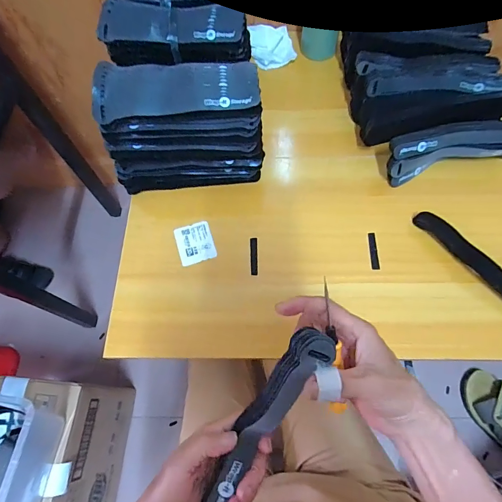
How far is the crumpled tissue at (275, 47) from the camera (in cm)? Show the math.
Endpoints: (251, 53), (296, 53)
Actual size ~ 8.2 cm
Size in the image = 296 - 251 = 45 px
Focal length ~ 340 px
Distance = focal length * actual size / size in the image = 340 * 8.2 / 45 = 62.0 cm
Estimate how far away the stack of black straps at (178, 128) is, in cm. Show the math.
Endpoints: (91, 107), (262, 108)
Actual size ~ 23.5 cm
Size in the image = sqrt((262 - 91)**2 + (108 - 107)**2) = 171 px
Distance = focal length * actual size / size in the image = 340 * 23.5 / 171 = 46.7 cm
